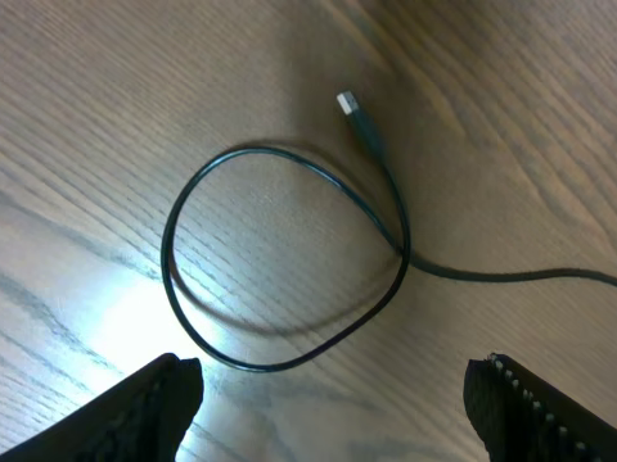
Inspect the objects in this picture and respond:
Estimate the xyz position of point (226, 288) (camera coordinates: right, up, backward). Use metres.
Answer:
(-0.050, -0.035, -0.262)

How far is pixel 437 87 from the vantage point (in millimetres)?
261

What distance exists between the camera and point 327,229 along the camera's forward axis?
0.26 meters

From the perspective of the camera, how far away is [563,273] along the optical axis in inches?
11.25

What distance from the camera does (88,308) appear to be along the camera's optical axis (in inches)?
10.04

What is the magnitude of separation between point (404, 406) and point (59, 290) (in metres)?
0.23

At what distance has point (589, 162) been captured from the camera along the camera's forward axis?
0.911 feet

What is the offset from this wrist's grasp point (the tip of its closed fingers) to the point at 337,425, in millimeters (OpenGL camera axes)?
(15, -98, -186)

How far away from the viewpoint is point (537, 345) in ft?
0.95

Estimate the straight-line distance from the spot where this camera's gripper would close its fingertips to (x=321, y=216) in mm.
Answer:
173

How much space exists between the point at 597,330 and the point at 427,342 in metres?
0.13

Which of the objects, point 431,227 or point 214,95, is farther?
point 431,227

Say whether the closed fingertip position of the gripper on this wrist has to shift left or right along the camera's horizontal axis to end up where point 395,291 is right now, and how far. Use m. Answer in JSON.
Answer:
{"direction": "right", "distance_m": 0.052}

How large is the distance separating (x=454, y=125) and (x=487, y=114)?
0.02 m

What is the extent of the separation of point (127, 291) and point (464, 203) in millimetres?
219

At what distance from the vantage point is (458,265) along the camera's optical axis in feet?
0.91

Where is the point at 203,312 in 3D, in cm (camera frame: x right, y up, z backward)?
(-6.4, -5.0, -26.2)

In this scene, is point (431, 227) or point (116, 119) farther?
point (431, 227)

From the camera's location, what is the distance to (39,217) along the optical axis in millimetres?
246

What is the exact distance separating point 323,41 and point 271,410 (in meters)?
0.23

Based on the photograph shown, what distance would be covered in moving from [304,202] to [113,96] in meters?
0.12

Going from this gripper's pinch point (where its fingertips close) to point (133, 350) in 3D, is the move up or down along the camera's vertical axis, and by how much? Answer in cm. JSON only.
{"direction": "down", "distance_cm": 3.9}

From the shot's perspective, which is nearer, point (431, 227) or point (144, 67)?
point (144, 67)

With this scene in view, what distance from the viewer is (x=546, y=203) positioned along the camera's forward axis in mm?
278

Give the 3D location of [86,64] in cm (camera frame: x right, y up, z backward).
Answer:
(-12.3, 9.3, -23.9)
